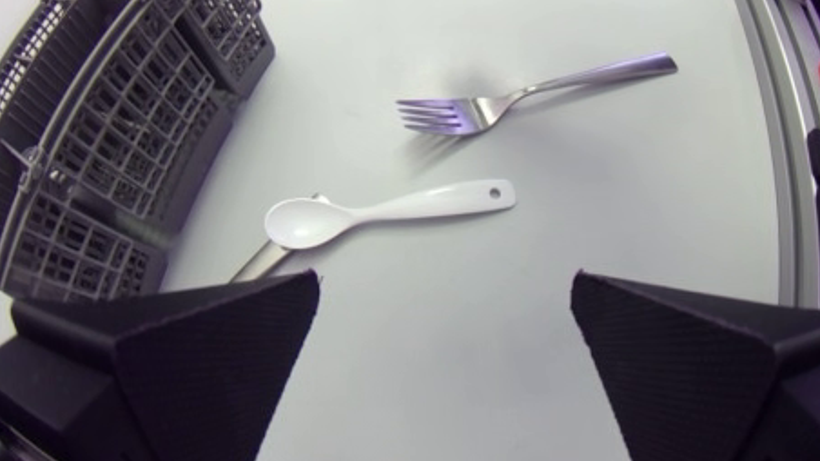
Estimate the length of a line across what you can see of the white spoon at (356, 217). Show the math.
True size ≈ 13.1 cm
Edges: (265, 227), (514, 201)
Apparent size = √((514 - 265)² + (227 - 201)²) = 250 px
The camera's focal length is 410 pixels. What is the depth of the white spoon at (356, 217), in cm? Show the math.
Depth = focal length · true size / apparent size = 410 · 13.1 / 250 = 21.5 cm
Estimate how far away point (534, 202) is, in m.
0.217
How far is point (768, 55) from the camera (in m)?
0.238
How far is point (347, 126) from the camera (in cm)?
23.9
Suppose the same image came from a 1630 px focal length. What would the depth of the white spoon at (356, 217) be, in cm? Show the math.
Depth = focal length · true size / apparent size = 1630 · 13.1 / 250 = 85.4 cm
